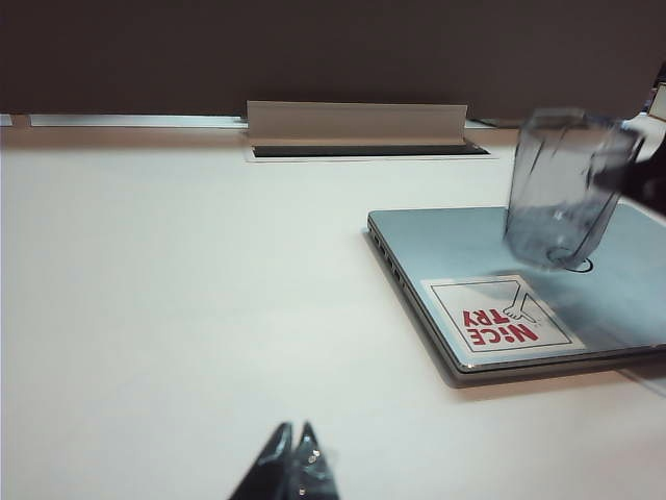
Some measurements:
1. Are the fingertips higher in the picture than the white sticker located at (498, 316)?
No.
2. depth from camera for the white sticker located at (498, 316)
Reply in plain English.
Looks like 14.1 inches.
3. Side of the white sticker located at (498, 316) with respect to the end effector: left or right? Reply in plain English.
The white sticker located at (498, 316)? right.
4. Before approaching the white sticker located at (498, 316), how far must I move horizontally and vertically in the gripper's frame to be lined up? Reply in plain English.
Go 4.9 inches to the right and 5.4 inches down.
